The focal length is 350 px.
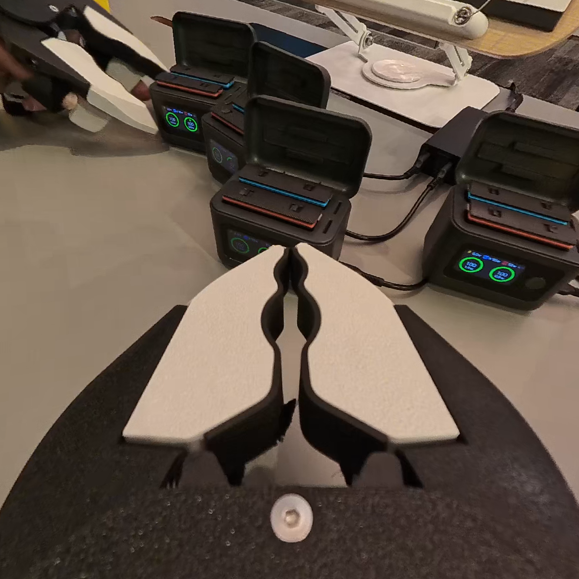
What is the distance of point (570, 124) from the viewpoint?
0.379m

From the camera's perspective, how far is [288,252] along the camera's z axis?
0.121 m

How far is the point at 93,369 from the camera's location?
0.188 metres

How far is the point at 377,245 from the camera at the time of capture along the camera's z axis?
252mm

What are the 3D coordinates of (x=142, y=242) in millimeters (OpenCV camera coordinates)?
(-102, -34, 244)

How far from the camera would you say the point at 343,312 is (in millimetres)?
93

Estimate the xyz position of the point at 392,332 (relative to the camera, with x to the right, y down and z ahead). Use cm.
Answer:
(2.6, 1.0, 8.7)

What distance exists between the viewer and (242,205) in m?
0.197

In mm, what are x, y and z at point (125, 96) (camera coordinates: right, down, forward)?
(-133, -157, 277)

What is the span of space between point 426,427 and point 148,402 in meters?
0.054

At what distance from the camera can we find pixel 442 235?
0.672ft

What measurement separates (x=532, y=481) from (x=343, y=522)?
33 mm

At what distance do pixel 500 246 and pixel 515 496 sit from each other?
6.33 inches

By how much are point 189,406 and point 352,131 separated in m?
0.173

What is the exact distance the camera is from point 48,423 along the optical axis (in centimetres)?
17.1

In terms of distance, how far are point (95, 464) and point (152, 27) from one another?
63.9cm

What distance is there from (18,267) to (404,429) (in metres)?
0.255

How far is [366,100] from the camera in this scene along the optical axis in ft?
1.266
